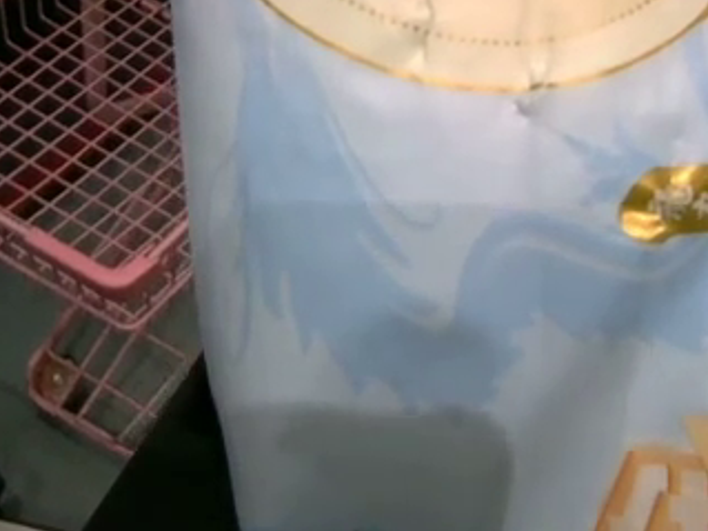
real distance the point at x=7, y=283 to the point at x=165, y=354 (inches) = 11.3
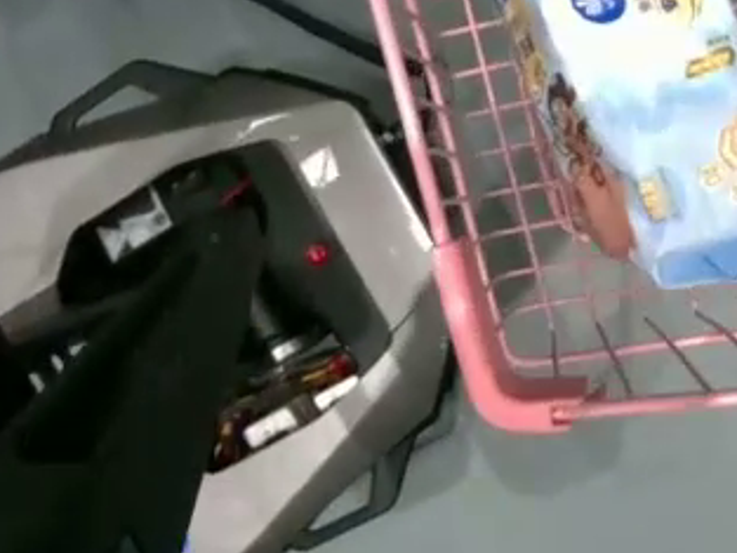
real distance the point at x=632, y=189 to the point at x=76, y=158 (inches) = 30.2
